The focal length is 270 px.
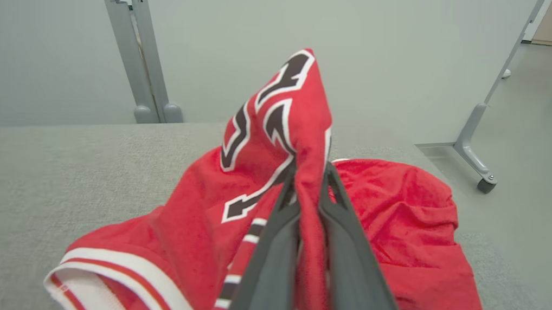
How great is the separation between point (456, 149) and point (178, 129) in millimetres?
930

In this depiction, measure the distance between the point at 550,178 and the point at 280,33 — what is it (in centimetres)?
108.9

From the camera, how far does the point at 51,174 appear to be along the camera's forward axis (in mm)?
288

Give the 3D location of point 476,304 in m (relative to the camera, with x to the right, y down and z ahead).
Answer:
(0.154, 0.115, 0.189)

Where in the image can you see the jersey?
[199,214]

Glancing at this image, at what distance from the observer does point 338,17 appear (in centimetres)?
60.2

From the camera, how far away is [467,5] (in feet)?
1.958

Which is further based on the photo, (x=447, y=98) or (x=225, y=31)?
(x=447, y=98)

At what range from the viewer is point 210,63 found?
0.646 m

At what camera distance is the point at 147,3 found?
0.557 m

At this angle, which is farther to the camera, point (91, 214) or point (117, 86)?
point (117, 86)

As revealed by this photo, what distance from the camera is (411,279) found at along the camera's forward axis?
19.2cm

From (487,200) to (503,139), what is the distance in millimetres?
448

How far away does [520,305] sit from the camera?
20.1cm

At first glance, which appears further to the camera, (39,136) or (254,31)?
(254,31)

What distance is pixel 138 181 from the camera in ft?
0.942

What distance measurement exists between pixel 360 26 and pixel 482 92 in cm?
47.4

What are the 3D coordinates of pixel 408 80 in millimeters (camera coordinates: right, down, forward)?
(372, -210, 715)
